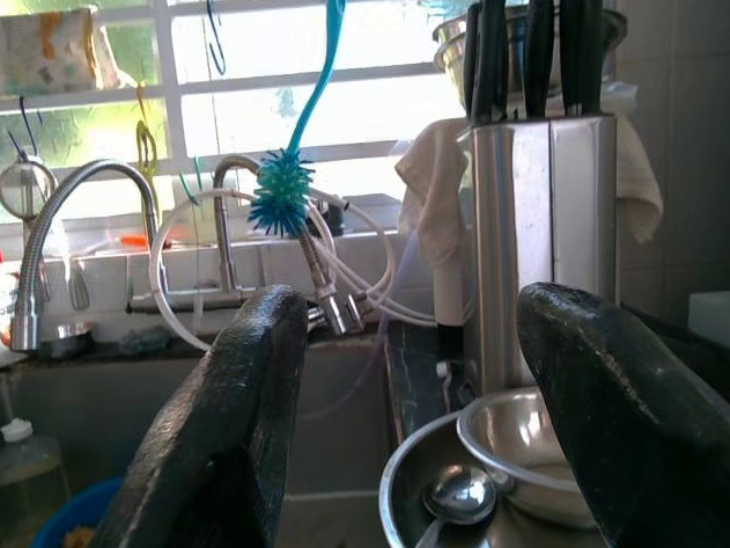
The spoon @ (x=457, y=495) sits 28.0 centimetres from the camera.
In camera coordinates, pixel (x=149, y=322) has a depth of 65.6 centimetres.
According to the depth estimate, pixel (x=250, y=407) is 6.1 centimetres from the camera.
